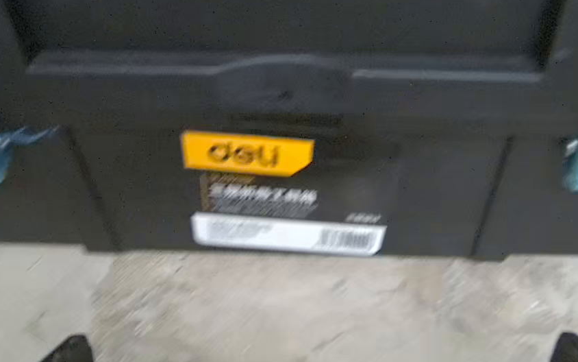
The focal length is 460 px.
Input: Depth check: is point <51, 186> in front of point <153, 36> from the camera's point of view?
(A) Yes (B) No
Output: B
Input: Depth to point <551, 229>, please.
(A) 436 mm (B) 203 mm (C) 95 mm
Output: B
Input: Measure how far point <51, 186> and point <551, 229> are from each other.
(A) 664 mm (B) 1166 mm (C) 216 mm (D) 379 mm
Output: C
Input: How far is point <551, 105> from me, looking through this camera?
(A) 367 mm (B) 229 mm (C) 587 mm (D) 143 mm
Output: D
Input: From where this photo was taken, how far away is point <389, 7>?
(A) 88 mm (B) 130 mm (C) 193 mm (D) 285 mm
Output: B
